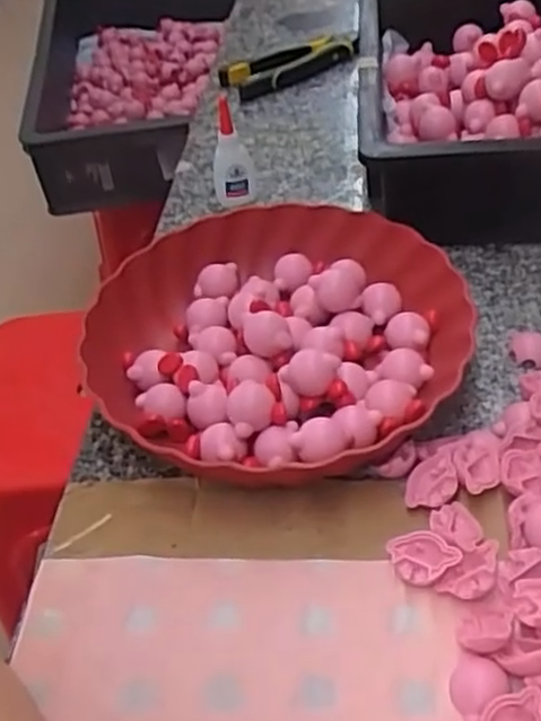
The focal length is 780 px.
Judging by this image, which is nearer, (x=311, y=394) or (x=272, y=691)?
(x=272, y=691)

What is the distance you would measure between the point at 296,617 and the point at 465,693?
91 millimetres

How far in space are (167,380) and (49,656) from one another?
0.174 metres

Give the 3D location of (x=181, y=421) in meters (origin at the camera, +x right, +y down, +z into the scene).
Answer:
(-0.054, 0.037, 0.473)

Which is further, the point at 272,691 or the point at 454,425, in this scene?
the point at 454,425

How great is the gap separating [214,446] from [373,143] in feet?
0.770

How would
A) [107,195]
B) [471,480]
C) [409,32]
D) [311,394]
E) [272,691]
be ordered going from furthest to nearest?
[107,195]
[409,32]
[311,394]
[471,480]
[272,691]

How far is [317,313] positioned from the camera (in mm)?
517

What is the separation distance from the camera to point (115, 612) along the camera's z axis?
1.321ft

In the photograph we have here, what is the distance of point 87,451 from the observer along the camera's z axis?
486 millimetres

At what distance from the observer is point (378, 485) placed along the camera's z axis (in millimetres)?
441

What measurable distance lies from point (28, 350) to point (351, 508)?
1.966 ft

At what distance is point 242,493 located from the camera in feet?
1.461

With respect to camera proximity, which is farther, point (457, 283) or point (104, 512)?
point (457, 283)

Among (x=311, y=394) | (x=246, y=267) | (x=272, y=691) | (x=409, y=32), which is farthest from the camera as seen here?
(x=409, y=32)

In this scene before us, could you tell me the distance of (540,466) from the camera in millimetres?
428

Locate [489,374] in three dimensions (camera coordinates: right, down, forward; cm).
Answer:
(14.3, 0.9, 50.2)

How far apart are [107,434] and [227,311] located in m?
0.112

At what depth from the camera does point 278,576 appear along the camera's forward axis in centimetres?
40.6

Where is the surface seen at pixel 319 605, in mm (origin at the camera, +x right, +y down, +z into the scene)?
(25, 126, 391)

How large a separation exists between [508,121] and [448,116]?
1.98 inches

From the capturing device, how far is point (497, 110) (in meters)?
0.611

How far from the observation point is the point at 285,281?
1.815 ft
